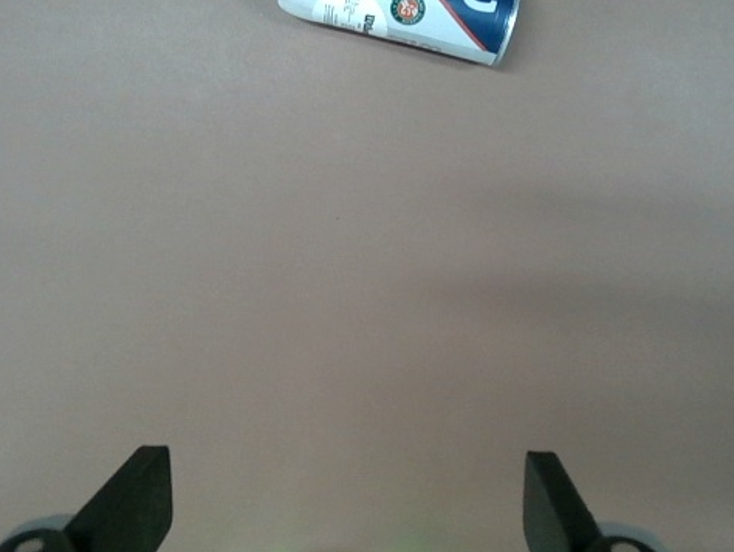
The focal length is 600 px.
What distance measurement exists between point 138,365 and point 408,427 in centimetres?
31.5

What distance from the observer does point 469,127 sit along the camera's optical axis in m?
0.606

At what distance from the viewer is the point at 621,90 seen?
23.23 inches

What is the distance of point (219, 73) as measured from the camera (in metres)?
0.602

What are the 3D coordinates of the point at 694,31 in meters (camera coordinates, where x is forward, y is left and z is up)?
(0.572, -0.324, 0.241)

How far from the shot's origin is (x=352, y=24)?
21.16 inches

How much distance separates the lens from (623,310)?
0.653m

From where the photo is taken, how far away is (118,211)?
2.108 feet

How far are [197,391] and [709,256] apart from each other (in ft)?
1.928

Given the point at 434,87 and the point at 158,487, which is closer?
the point at 158,487

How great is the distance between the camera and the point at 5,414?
0.711 metres

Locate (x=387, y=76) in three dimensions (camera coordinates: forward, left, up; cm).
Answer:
(59.6, -2.1, 20.0)

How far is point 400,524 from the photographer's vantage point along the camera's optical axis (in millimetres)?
734

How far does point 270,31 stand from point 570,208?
35.6 centimetres

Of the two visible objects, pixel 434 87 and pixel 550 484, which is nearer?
pixel 550 484

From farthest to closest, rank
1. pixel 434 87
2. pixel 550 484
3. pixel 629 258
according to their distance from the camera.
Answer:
pixel 629 258 → pixel 434 87 → pixel 550 484

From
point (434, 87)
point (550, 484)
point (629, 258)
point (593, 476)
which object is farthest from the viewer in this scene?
point (593, 476)

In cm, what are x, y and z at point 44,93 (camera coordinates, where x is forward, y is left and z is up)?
(61.2, 32.8, 18.5)

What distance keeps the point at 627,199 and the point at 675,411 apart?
10.21 inches

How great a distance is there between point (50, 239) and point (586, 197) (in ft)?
1.882

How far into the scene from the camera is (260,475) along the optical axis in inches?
28.42

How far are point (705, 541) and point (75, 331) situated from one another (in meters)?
0.788

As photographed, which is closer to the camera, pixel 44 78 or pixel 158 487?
pixel 158 487
